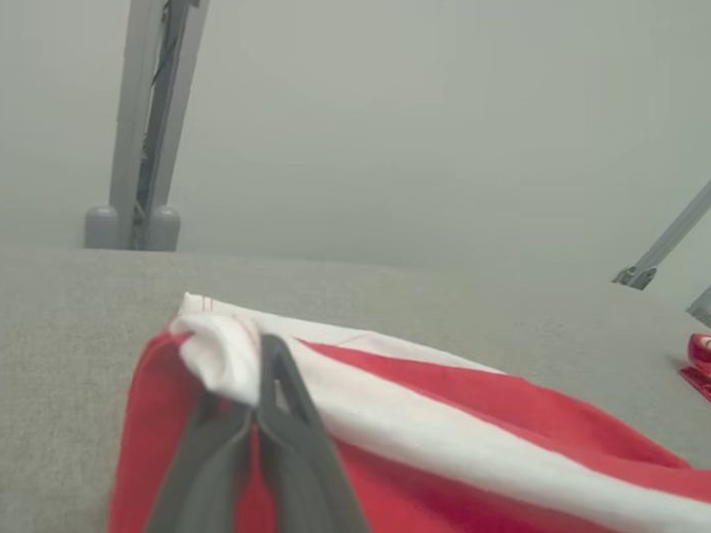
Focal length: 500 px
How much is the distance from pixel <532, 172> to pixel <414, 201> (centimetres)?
approx. 18.8cm
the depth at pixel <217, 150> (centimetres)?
approx. 55.9cm
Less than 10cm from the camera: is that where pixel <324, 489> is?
yes
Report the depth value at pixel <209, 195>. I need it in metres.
approx. 0.590m
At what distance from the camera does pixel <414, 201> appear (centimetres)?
approx. 73.2cm
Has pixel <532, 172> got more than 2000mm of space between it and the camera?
no
